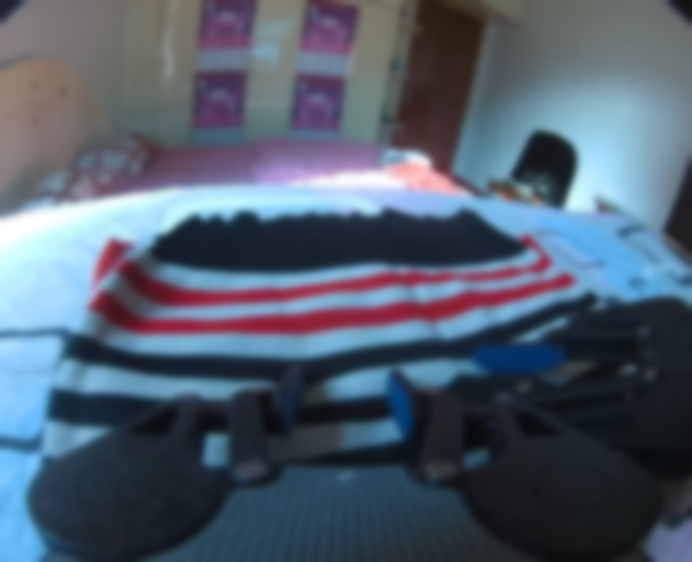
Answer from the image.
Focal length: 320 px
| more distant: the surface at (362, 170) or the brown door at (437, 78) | the brown door at (437, 78) |
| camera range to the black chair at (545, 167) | 7.3 feet |
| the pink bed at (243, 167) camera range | 4.5 feet |
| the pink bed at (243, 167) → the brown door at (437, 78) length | 8.5 feet |
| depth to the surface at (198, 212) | 1.1 feet |
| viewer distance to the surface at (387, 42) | 6.5 feet |
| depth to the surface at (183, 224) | 0.8 feet |
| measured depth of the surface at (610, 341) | 0.4 feet |
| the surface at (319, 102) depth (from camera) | 7.2 feet |
